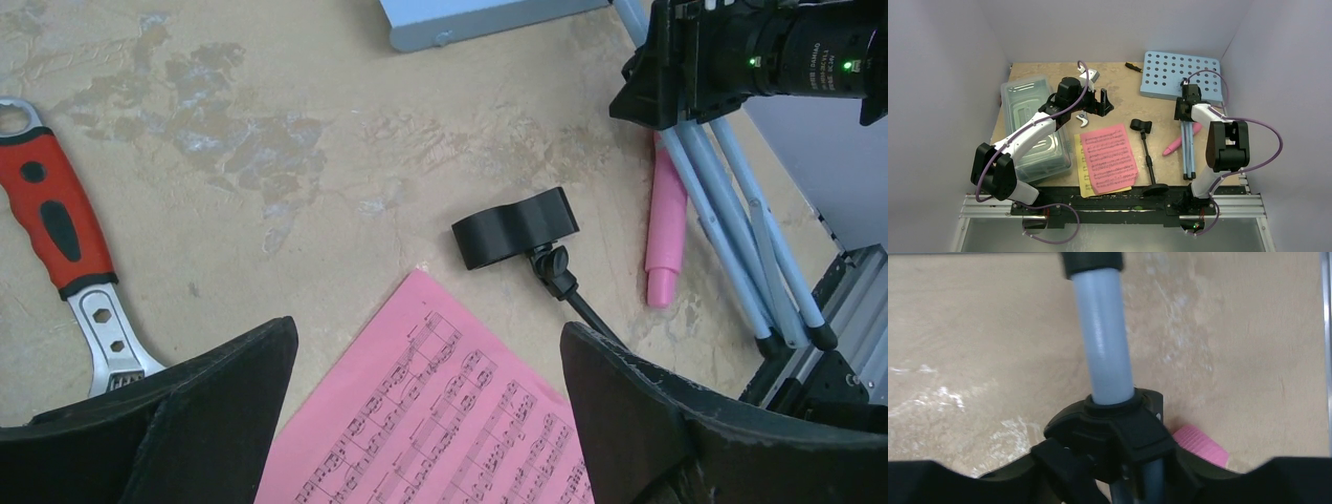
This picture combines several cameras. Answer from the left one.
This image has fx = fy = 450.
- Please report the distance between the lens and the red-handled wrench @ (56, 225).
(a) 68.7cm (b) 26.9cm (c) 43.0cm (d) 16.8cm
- (b)
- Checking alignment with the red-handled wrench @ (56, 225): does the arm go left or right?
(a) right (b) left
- (b)
